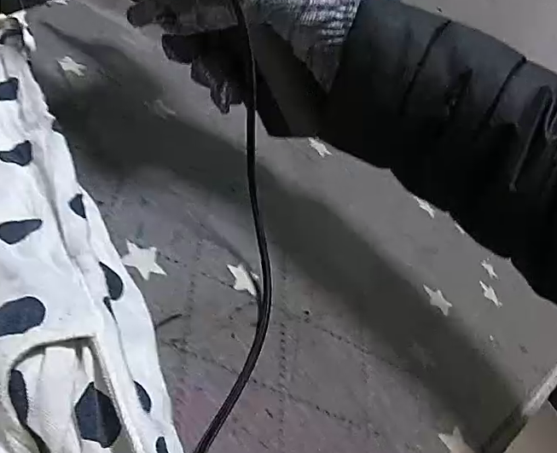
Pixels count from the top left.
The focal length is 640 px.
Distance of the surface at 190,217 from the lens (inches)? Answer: 13.9 in
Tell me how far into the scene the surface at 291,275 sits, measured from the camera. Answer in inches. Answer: 14.4 in
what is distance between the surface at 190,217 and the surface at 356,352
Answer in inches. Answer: 4.7 in
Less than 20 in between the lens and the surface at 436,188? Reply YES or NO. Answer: YES
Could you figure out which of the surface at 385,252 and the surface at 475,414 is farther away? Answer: The surface at 385,252
